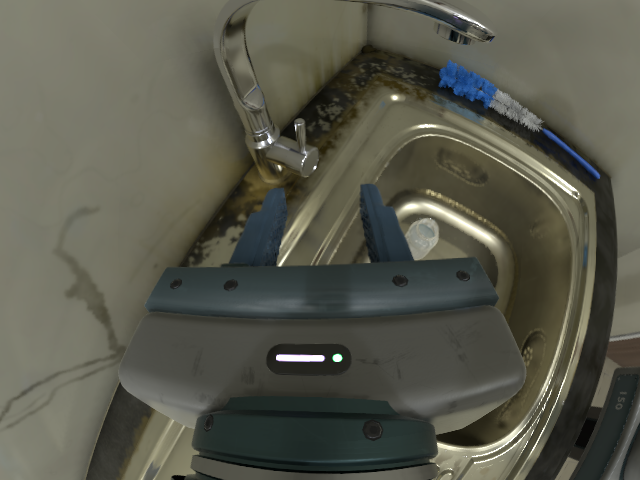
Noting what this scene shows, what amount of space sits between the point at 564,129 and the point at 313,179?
1.682 ft

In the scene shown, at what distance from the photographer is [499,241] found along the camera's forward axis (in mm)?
447

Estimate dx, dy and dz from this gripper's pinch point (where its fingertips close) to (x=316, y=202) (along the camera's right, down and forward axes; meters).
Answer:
(-0.006, -0.020, 0.149)

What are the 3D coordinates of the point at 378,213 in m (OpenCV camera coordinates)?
(0.029, -0.013, 0.123)

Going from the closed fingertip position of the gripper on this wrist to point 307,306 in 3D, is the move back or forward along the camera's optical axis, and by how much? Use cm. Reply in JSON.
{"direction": "back", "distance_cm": 9.5}

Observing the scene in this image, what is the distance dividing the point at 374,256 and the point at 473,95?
16.26 inches

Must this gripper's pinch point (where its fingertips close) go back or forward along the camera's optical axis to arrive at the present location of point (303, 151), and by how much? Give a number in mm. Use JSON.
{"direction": "forward", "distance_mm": 88}

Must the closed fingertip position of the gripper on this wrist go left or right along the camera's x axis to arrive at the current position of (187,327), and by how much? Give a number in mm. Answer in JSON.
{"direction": "left", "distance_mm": 38}

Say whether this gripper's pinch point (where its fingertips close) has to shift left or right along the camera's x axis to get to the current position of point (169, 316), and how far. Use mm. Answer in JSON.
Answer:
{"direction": "left", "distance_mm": 46}

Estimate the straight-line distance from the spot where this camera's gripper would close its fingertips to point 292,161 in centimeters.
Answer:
11.3

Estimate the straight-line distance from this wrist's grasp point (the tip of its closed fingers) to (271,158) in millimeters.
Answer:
137

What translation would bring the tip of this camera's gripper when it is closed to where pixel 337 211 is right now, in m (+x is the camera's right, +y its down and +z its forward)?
(0.019, -0.009, 0.147)

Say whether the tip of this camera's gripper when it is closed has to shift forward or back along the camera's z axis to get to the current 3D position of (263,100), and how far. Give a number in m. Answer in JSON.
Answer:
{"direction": "forward", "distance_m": 0.057}

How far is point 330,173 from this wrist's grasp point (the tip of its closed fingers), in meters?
0.169

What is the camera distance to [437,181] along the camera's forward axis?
0.441 meters

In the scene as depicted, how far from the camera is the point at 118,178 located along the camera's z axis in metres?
0.165

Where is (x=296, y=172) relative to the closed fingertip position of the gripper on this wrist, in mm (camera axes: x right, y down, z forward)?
(-27, -45, 103)

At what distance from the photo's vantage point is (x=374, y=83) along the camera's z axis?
380 mm

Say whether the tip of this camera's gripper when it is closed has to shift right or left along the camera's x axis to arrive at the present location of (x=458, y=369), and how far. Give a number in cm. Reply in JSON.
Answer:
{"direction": "right", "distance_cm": 2.9}
